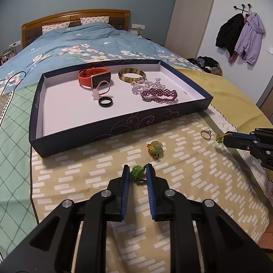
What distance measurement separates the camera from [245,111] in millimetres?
289

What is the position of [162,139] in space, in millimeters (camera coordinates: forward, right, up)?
(168, 34, -4)

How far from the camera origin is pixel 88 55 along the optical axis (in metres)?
0.491

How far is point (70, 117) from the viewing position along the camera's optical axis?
0.166 m

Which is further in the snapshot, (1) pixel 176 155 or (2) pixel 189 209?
(1) pixel 176 155

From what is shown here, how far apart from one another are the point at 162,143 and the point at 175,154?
0.88 inches

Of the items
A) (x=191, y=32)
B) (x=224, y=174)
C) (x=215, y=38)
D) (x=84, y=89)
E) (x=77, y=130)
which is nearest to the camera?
(x=77, y=130)

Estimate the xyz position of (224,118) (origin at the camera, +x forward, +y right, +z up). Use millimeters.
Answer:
(233, 191, 39)

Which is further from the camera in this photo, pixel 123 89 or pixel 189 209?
pixel 123 89

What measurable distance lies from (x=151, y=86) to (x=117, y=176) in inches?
7.16

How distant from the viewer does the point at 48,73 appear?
0.645ft

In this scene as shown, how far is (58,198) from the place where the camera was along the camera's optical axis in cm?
9.8

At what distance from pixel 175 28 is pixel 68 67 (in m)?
2.555

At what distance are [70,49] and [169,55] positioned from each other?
2.334ft

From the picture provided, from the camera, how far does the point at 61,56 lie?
0.427 meters

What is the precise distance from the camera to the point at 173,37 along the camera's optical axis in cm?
186.9

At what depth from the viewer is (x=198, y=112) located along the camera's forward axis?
224mm
